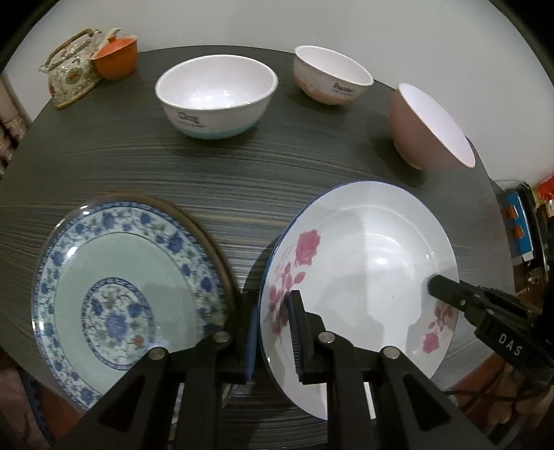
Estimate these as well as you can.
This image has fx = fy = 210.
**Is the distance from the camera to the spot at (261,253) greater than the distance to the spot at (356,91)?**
no

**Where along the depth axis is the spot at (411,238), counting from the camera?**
153 mm.

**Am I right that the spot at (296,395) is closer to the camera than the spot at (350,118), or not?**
yes

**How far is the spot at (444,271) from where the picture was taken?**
It's about 139 mm away.

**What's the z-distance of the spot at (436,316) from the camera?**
Depth: 133 mm.

